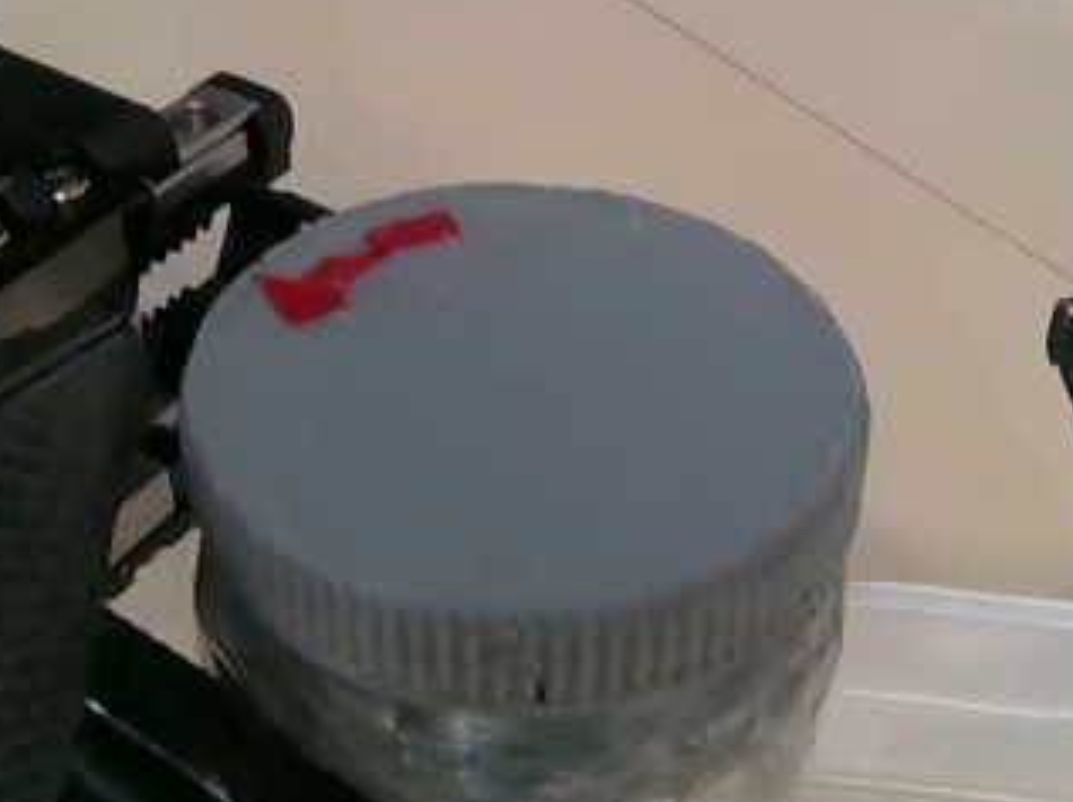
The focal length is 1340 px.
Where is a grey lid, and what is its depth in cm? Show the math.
Pixel: (553, 468)
Opposite edges: (184, 446), (864, 446)
Size in the image = 864 - 184 = 680 px
Real size: about 4.6 cm
Depth = focal length * real size / size in the image = 1340 * 4.6 / 680 = 9.1 cm
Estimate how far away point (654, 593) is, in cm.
8.1
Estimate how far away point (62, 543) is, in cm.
8.0
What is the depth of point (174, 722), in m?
0.09
